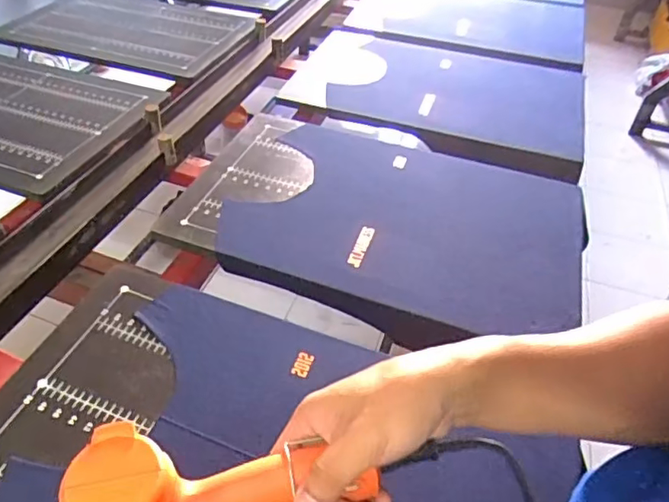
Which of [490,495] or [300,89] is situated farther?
[300,89]

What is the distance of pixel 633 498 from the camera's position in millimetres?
365

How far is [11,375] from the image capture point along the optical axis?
62.1cm

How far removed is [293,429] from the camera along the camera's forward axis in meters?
0.362

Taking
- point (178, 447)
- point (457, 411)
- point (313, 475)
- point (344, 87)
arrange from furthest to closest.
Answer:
point (344, 87), point (178, 447), point (457, 411), point (313, 475)

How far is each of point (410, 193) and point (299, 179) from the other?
18.8cm

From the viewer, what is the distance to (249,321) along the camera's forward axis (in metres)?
0.699

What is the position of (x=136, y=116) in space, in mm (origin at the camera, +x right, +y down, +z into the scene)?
(-399, -270, 1075)

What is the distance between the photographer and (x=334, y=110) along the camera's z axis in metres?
1.195

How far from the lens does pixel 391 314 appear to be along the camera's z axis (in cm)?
75.8

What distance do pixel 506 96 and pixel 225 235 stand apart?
80.8 centimetres

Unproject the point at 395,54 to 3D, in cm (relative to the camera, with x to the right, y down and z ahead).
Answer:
(15.6, -51.4, 146.4)

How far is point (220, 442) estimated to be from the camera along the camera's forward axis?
1.878 feet

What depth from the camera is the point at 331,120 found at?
1167 mm

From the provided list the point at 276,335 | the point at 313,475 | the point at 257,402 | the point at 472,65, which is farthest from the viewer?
the point at 472,65

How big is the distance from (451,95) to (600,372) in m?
0.974

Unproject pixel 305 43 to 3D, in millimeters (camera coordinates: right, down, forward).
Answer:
(-78, -558, 1480)

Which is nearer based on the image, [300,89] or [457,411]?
[457,411]

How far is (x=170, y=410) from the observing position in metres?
0.591

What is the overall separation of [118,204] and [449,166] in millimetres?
589

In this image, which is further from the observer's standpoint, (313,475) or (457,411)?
(457,411)

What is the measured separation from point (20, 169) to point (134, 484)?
78.8 centimetres

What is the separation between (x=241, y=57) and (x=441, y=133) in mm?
488
